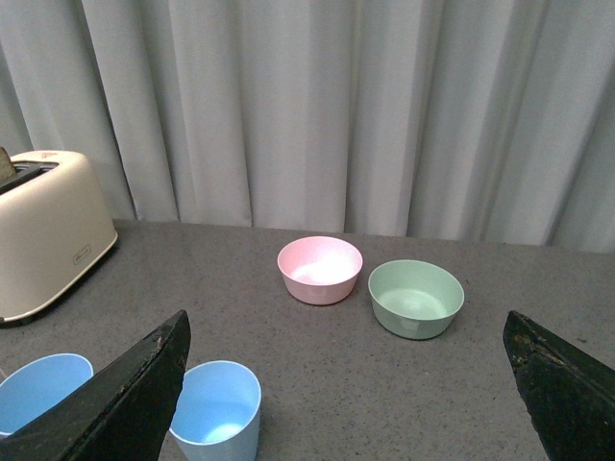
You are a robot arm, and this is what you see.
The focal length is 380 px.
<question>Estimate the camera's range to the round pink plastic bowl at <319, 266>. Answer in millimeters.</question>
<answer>Around 592mm.</answer>
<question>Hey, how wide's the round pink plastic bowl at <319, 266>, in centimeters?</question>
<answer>Around 11.1cm.</answer>
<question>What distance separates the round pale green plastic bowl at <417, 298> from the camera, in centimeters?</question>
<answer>Around 52.8cm.</answer>
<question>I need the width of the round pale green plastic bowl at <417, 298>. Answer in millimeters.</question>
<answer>Around 113mm.</answer>
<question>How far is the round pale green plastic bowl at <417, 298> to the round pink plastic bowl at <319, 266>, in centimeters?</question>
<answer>Around 15.3cm.</answer>
